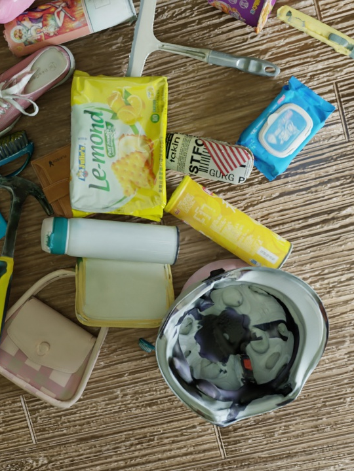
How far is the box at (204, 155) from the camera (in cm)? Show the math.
Edges: (166, 149), (253, 167)
Physical size parallel to the image plane ≈ 14.6 cm
Size in the image = √((253 - 166)² + (167 - 149)²) = 89 px
Focal length ≈ 600 px
Depth = focal length × physical size / size in the image = 600 × 14.6 / 89 = 98.4 cm
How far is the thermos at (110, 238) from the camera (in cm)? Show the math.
Edges: (41, 234), (179, 246)
Physical size parallel to the image plane ≈ 22.9 cm
Size in the image = √((179 - 41)² + (246 - 234)²) = 139 px
Depth = focal length × physical size / size in the image = 600 × 22.9 / 139 = 98.8 cm
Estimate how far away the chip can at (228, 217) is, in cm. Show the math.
Edges: (173, 191), (283, 262)
Physical size parallel to the image plane ≈ 21.9 cm
Size in the image = √((283 - 173)² + (262 - 191)²) = 131 px
Depth = focal length × physical size / size in the image = 600 × 21.9 / 131 = 100.3 cm
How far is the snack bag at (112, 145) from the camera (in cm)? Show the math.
Edges: (119, 77), (117, 214)
Physical size parallel to the image plane ≈ 22.5 cm
Size in the image = √((119 - 117)² + (214 - 77)²) = 137 px
Depth = focal length × physical size / size in the image = 600 × 22.5 / 137 = 98.5 cm
